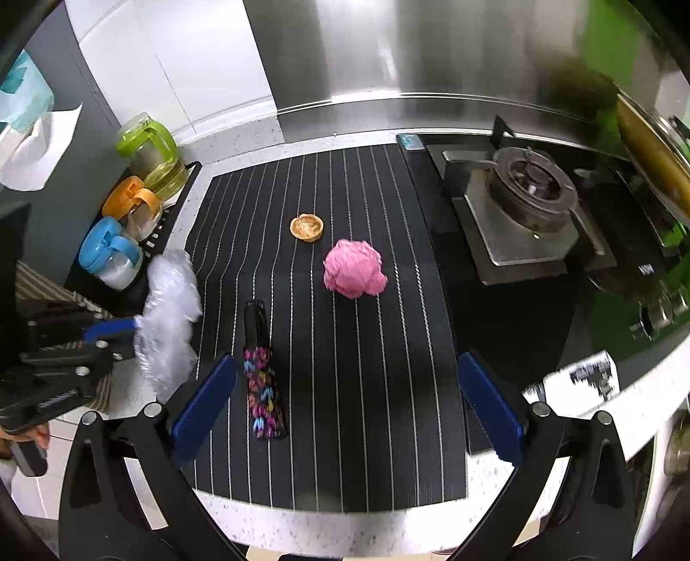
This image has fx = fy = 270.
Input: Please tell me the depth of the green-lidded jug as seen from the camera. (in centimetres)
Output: 32.9
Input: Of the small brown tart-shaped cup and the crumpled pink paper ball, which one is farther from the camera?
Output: small brown tart-shaped cup
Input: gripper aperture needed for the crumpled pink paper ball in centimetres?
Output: 4.8
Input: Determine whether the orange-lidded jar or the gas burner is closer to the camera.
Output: gas burner
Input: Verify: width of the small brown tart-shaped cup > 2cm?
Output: yes
